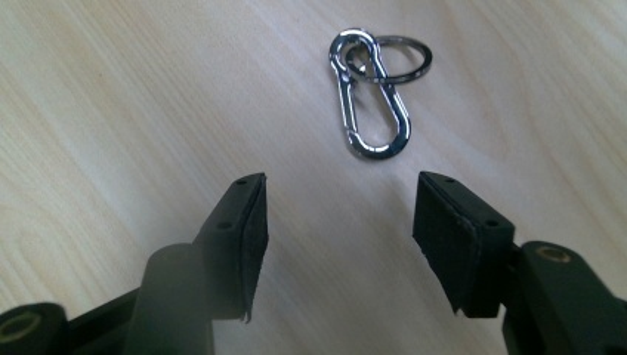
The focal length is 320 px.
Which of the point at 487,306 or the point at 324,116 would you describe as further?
the point at 324,116

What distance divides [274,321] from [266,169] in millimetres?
59

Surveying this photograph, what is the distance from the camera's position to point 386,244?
4.87 inches

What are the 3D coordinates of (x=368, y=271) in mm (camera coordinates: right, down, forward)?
(22, 36, 124)

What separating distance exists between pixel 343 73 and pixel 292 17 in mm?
31

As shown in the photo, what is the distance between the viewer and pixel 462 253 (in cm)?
7.3

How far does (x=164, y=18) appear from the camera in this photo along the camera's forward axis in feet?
0.42

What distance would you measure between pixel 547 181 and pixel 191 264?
0.13 meters

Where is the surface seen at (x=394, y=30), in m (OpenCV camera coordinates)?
(0.032, -0.057, 0.125)

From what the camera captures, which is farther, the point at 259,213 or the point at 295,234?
the point at 295,234

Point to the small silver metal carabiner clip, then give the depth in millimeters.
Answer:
(370, 101), 125 millimeters

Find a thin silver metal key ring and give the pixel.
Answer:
(397, 59)

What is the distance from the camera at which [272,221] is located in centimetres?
12.5

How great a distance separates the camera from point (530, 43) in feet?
0.41

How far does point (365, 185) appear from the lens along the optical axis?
0.408 ft

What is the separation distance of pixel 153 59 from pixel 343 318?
0.13 metres

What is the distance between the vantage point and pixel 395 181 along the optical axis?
0.12m

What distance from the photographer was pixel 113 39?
0.418 feet

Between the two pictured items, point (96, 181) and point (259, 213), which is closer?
point (259, 213)
